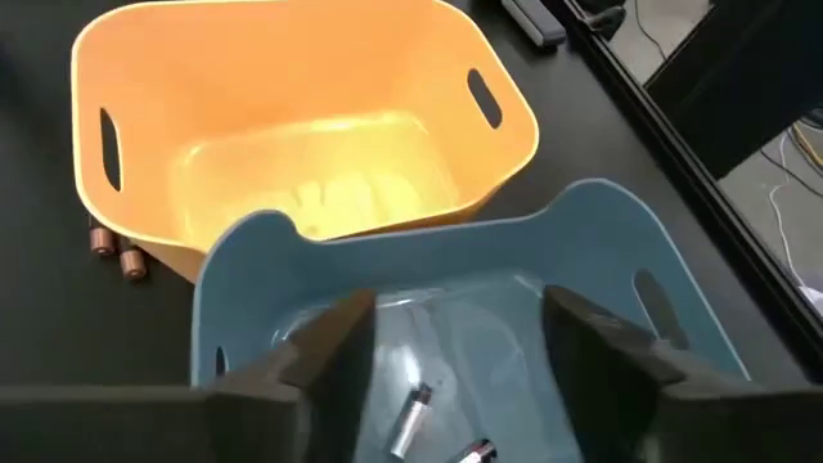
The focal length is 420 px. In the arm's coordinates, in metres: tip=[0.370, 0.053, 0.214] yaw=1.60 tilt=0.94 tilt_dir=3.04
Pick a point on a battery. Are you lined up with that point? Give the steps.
Battery: pixel (416, 409)
Going straight down, the gripper lands at: (377, 427)
Offset right in the image ≈ 0.026 m
Offset up in the image ≈ 0.012 m
Image right, in the arm's axes = (cos(yaw), sin(yaw)) = (cos(1.60), sin(1.60)) = (-0.029, 1.000)
Image up, in the arm's axes = (-sin(yaw), cos(yaw)) = (-1.000, -0.029)
Move = offset right · image right + offset up · image up = 0.026 · (-0.029, 1.000) + 0.012 · (-1.000, -0.029) = (-0.013, 0.026) m
New position = tip + move = (0.370, 0.053) + (-0.013, 0.026) = (0.357, 0.079) m
Length of the move = √((-0.013)² + 0.026²) = 0.029 m
Lined up (within 0.02 m)? 0.029 ≥ 0.02, so no
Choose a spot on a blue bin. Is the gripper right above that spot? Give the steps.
Blue bin: pixel (458, 277)
Going straight down, the gripper lands at: (377, 427)
Offset right in the image ≈ 0.061 m
Offset up in the image ≈ 0.116 m
Image right, in the arm's axes = (cos(yaw), sin(yaw)) = (cos(1.60), sin(1.60)) = (-0.029, 1.000)
Image up, in the arm's axes = (-sin(yaw), cos(yaw)) = (-1.000, -0.029)
Move = offset right · image right + offset up · image up = 0.061 · (-0.029, 1.000) + 0.116 · (-1.000, -0.029) = (-0.118, 0.058) m
New position = tip + move = (0.370, 0.053) + (-0.118, 0.058) = (0.252, 0.111) m
Length of the move = √((-0.118)² + 0.058²) = 0.131 m
Lined up (within 0.02 m)? 0.131 ≥ 0.02, so no
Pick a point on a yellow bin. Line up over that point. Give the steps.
Yellow bin: pixel (332, 111)
Going straight down, the gripper lands at: (377, 427)
Offset right in the image ≈ -0.060 m
Offset up in the image ≈ 0.283 m
Image right, in the arm's axes = (cos(yaw), sin(yaw)) = (cos(1.60), sin(1.60)) = (-0.029, 1.000)
Image up, in the arm's axes = (-sin(yaw), cos(yaw)) = (-1.000, -0.029)
Move = offset right · image right + offset up · image up = -0.060 · (-0.029, 1.000) + 0.283 · (-1.000, -0.029) = (-0.281, -0.068) m
New position = tip + move = (0.370, 0.053) + (-0.281, -0.068) = (0.089, -0.015) m
Length of the move = √((-0.281)² + (-0.068)²) = 0.289 m
Already lined up (within 0.02 m)? 0.289 ≥ 0.02, so no
